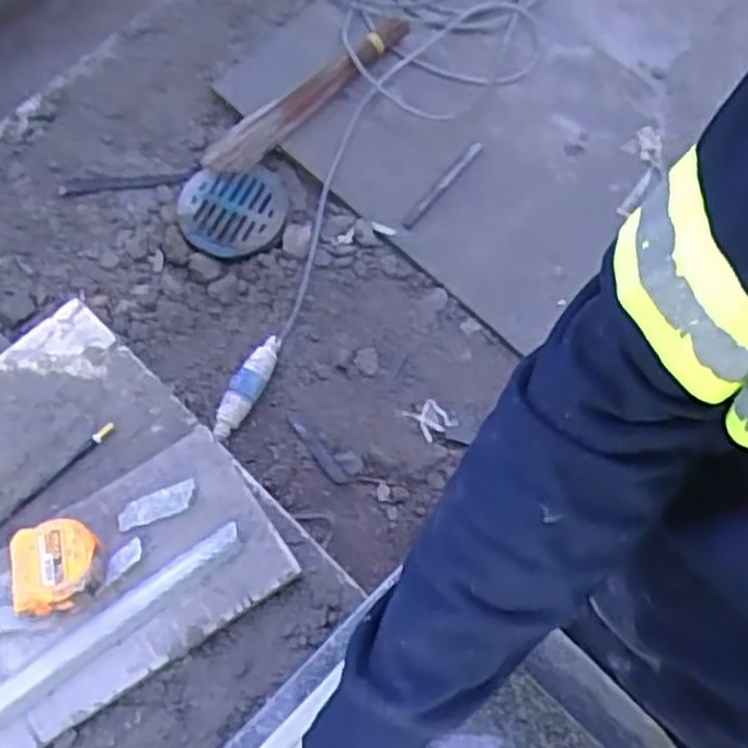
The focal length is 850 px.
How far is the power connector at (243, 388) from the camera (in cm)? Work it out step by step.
Edges: (278, 336), (215, 436)
True size ≈ 20.1 cm
Apparent size = √((278 − 215)² + (436 − 336)²) = 118 px
Distance from the camera = focal length × true size ÷ apparent size = 850 × 20.1 ÷ 118 = 144.8 cm
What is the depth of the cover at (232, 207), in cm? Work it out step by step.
Edges: (176, 211), (289, 211)
True size ≈ 20.5 cm
Apparent size = 289 − 176 = 113 px
Distance from the camera = focal length × true size ÷ apparent size = 850 × 20.5 ÷ 113 = 154.2 cm
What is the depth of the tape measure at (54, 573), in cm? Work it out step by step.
Edges: (53, 519), (53, 614)
True size ≈ 6.4 cm
Apparent size = 614 − 519 = 95 px
Distance from the camera = focal length × true size ÷ apparent size = 850 × 6.4 ÷ 95 = 57.3 cm
